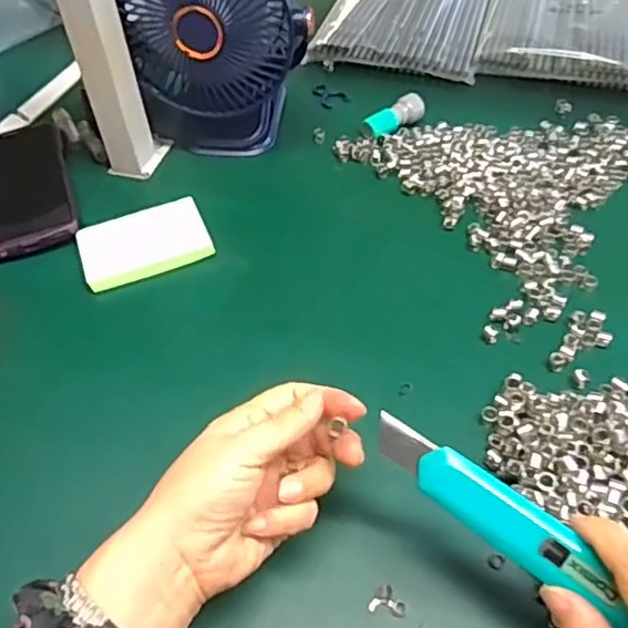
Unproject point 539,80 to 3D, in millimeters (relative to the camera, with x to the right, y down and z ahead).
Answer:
(233, -241, 681)

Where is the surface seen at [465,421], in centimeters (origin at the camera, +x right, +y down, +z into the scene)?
(9.4, 6.6, 40.6)

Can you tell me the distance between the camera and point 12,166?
23.26 inches

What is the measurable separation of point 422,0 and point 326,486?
2.102ft

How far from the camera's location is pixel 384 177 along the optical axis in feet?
1.89

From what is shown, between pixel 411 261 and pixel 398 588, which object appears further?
pixel 411 261

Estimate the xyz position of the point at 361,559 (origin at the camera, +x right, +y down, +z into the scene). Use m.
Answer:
(0.025, 0.130, 0.351)

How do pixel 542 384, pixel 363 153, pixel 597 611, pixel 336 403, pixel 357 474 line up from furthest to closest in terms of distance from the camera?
pixel 363 153 → pixel 542 384 → pixel 357 474 → pixel 336 403 → pixel 597 611

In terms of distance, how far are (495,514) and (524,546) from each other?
0.69 inches

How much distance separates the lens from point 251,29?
21.74 inches

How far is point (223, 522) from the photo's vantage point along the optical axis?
11.86 inches

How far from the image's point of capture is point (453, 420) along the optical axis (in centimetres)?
40.8

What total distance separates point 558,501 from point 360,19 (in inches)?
23.60

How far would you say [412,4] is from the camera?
2.522 feet

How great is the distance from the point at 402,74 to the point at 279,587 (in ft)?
1.75

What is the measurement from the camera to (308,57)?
2.369 feet

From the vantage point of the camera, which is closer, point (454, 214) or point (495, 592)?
point (495, 592)

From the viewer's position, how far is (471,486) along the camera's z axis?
11.83 inches

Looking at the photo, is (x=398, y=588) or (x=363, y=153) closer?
(x=398, y=588)

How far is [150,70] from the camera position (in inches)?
21.82

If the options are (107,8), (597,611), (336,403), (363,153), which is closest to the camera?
(597,611)

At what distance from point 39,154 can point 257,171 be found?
0.20 m

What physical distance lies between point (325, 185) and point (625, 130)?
28.6 centimetres
